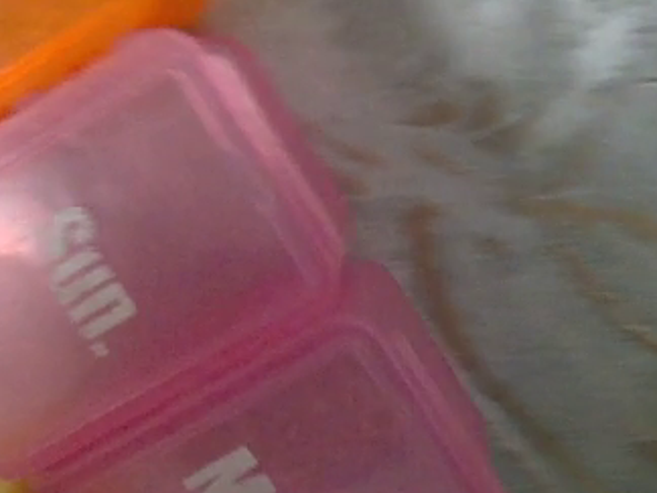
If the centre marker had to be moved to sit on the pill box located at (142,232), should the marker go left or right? Left
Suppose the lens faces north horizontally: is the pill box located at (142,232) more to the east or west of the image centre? West
